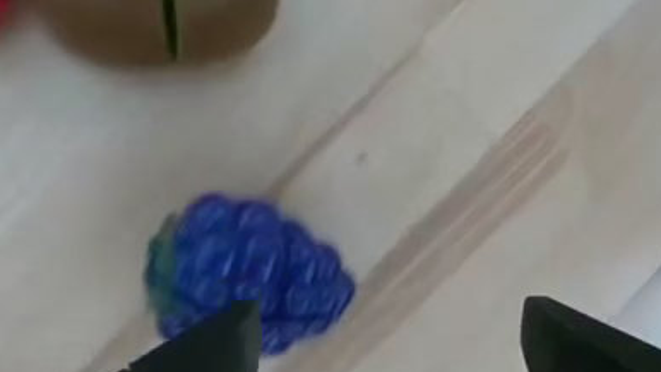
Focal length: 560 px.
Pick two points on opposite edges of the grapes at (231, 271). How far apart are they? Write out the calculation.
Real size ≈ 6.2 cm
Edges: (146, 258), (354, 292)
Size in the image = √((354 − 146)² + (292 − 258)²) = 211 px
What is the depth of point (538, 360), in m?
0.099
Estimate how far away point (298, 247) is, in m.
0.159
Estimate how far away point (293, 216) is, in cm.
19.0
